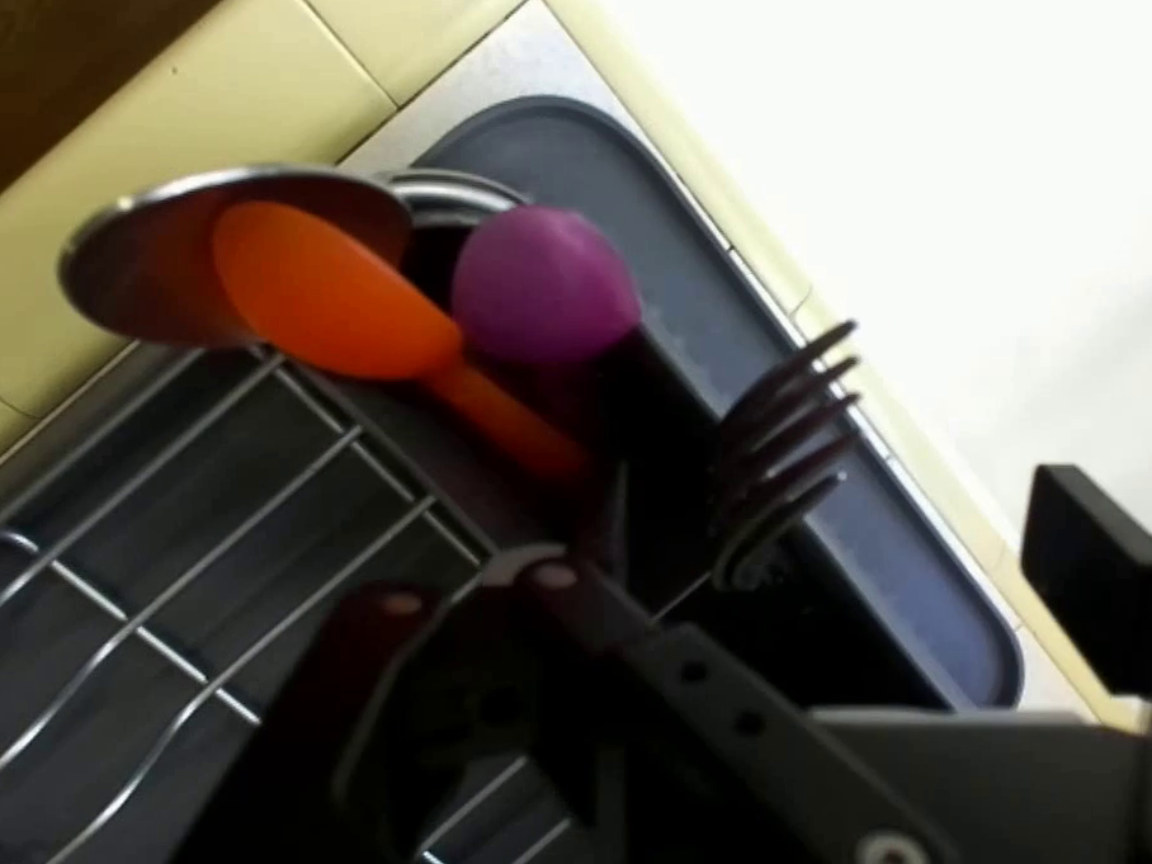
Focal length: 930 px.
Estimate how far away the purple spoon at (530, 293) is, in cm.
16.3
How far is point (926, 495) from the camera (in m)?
0.390
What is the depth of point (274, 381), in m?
0.273
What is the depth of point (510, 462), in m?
0.224
